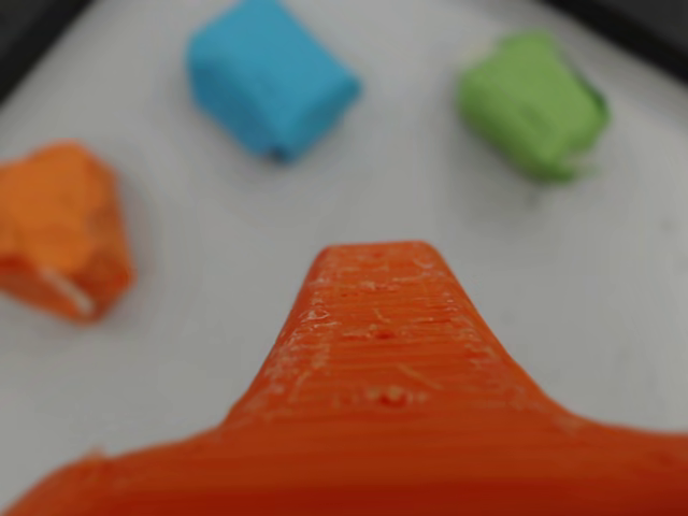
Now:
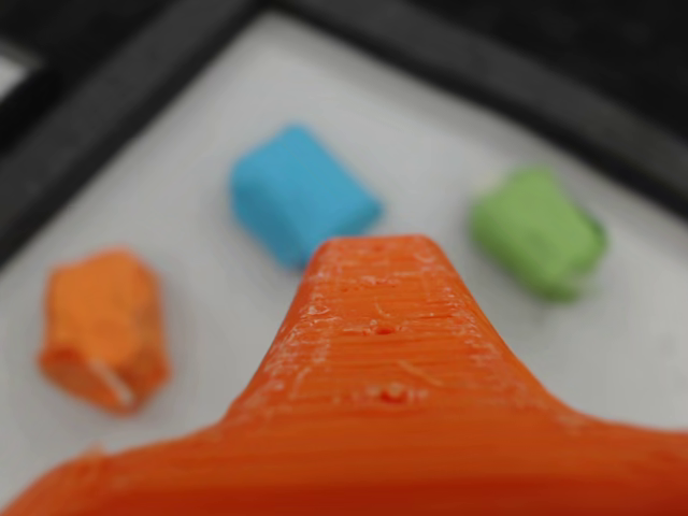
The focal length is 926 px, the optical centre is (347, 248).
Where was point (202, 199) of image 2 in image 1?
[158, 80]
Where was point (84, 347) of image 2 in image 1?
[33, 256]
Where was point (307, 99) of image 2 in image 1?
out of view
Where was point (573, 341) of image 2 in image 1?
[570, 224]
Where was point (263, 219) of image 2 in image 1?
[227, 103]
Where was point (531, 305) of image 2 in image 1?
[525, 187]
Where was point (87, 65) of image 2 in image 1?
out of view
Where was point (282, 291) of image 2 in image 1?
[252, 181]
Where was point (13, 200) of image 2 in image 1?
out of view
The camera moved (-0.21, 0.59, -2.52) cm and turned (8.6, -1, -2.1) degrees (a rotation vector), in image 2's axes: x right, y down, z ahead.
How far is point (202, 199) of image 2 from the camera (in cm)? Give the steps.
Same point in image 1: (158, 80)
Lens distortion: small
Corrected for the turn = (158, 80) rotated by (-8.6, 1, 2.1) degrees = (181, 215)
Disparity in x = 181 - 202 = -21 px
Pixels from centre = 181 - 347 = -166 px
Depth = (focal length · move right - pixels from centre · move ahead) / disparity = (926 · (-0.21) - (-166) · (-2.52)) / (-21) = (-194.46 - 418.32) / (-21) = -612.78 / (-21) = 29.2 cm
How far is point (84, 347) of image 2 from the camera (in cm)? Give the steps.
Same point in image 1: (33, 256)
Lens distortion: small
Corrected for the turn = (33, 256) rotated by (-8.6, 1, 2.1) degrees = (45, 384)
Disparity in x = 45 - 84 = -39 px
Pixels from centre = 45 - 347 = -302 px
Depth = (focal length · move right - pixels from centre · move ahead) / disparity = (926 · (-0.21) - (-302) · (-2.52)) / (-39) = (-194.46 - 761.04) / (-39) = -955.5 / (-39) = 24.5 cm
